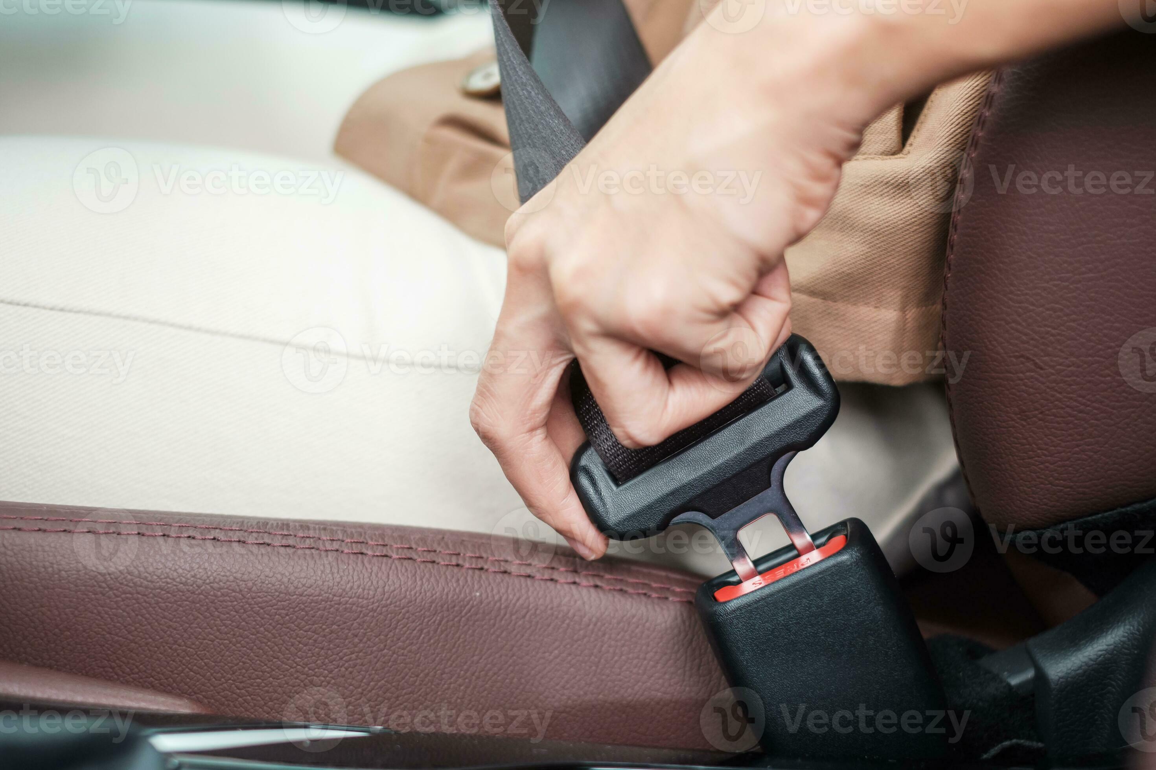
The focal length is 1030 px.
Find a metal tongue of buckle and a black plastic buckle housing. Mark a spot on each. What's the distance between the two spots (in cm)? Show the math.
Metal tongue of buckle: pixel (753, 515), depth ≈ 24.1 cm
Black plastic buckle housing: pixel (716, 455), depth ≈ 23.4 cm
Gap in the image plane ≈ 1.7 cm
Depth gap = 24.1 - 23.4 = 0.7 cm
Straight-line distance = sqrt(gap in the image plane^2 + depth gap^2) = sqrt(1.7^2 + 0.7^2) = 1.8 cm
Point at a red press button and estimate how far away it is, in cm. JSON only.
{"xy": [780, 571], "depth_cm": 23.7}
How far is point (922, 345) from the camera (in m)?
0.263
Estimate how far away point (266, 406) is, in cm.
26.6
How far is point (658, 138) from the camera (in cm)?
20.0
